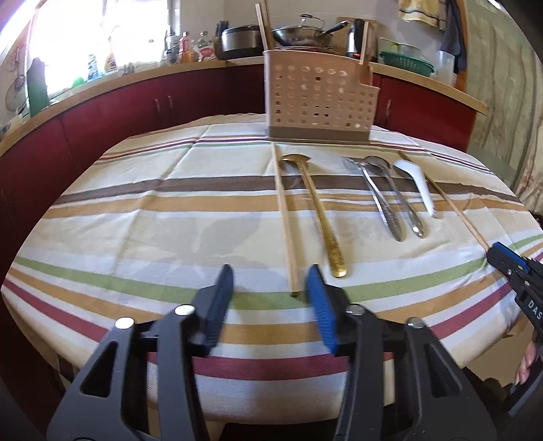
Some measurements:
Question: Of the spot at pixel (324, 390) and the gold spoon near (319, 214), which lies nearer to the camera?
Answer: spot at pixel (324, 390)

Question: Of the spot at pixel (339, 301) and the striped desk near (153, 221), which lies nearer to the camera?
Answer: spot at pixel (339, 301)

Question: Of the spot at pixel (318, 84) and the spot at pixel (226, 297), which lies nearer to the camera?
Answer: spot at pixel (226, 297)

